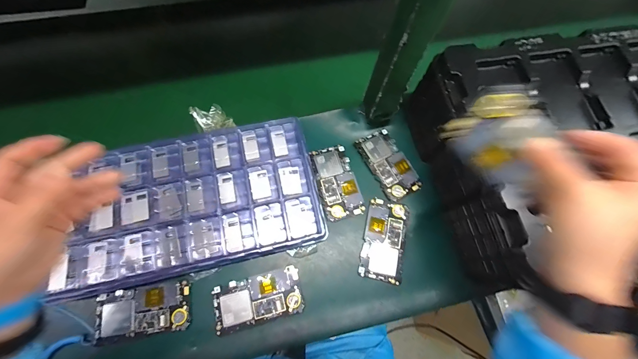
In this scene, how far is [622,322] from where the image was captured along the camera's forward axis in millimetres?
188

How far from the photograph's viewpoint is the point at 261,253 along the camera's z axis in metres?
0.393

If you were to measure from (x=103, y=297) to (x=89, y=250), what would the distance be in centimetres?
7.0

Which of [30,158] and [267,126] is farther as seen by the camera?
[267,126]

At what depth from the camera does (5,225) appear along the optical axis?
0.204 metres

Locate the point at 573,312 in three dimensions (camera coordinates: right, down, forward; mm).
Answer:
(191, 100, 202)

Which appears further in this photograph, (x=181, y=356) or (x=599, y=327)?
(x=181, y=356)

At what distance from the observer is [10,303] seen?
220 millimetres

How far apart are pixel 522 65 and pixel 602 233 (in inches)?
11.33

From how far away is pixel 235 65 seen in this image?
73.9 centimetres

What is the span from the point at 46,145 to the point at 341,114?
392mm

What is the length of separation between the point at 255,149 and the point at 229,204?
0.097 m

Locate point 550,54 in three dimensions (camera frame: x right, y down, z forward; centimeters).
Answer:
(34.6, -18.7, 40.2)

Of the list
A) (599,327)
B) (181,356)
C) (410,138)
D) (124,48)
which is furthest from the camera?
(124,48)

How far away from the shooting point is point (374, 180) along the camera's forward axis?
46.0cm

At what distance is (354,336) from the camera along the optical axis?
532 mm

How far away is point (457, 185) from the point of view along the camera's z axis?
0.415 m

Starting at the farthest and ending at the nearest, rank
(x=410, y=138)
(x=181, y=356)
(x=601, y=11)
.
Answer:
1. (x=601, y=11)
2. (x=410, y=138)
3. (x=181, y=356)

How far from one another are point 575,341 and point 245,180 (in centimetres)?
39.6

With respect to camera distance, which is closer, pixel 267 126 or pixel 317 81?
pixel 267 126

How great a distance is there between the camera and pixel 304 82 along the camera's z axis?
60.1 cm

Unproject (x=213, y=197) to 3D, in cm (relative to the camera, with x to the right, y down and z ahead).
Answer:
(-16.1, 2.8, 40.8)

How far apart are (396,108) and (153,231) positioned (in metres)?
0.414
